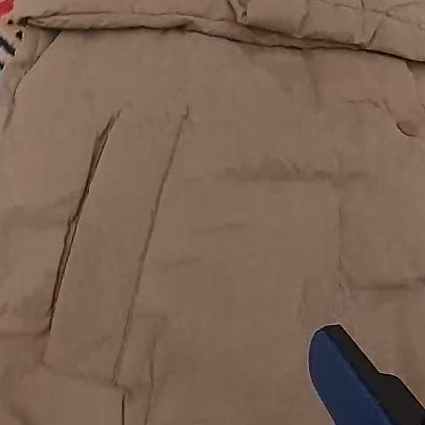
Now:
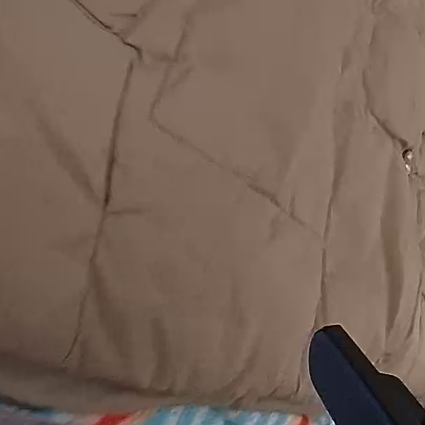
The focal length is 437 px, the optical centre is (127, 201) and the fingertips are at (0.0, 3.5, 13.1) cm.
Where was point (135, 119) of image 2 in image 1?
out of view
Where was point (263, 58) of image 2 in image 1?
[223, 337]
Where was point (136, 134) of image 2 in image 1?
out of view
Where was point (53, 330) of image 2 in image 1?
out of view
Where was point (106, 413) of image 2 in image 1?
out of view
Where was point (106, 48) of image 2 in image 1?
[104, 397]
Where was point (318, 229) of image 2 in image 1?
[321, 424]
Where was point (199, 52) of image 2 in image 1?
[167, 367]
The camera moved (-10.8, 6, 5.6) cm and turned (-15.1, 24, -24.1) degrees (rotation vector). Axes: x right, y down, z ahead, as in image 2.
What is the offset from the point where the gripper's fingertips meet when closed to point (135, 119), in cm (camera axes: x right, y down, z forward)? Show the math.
In image 1: out of view, so can't triangulate
Depth by eye: about 12.4 cm
Right of the camera = (x - centre x) * depth / focal length = (135 - 127) * 12.4 / 437 = 0.2 cm
Down from the camera = (y - centre y) * depth / focal length = (119 - 201) * 12.4 / 437 = -2.3 cm
Offset = (right, down, depth) - fingertips = (0.2, -2.3, 12.4) - (0.0, 3.5, 13.1) = (0.2, -5.8, -0.7) cm
Between the fingers? no
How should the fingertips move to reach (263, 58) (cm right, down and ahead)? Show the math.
In image 1: (223, 337)
Lens distortion: noticeable, but triangulation still works here
Corrected for the turn = (223, 337) rotated by (15.1, -24, 24.1) degrees = (3, 209)
Disparity in x = 3 - 263 = -260 px
Pixels from centre = 3 - 127 = -124 px
Depth = (focal length * move right - pixels from centre * move ahead) / disparity = (437 * (-10.8) - (-124) * 5.6) / (-260) = (-4719.6 - (-694.4)) / (-260) = -4025.2 / (-260) = 15.5 cm
Right of the camera: about 5.2 cm
Down from the camera: about -5.5 cm
Offset = (right, down, depth) - fingertips = (5.2, -5.5, 15.5) - (0.0, 3.5, 13.1) = (5.2, -9.0, 2.4) cm
Between the fingers? no
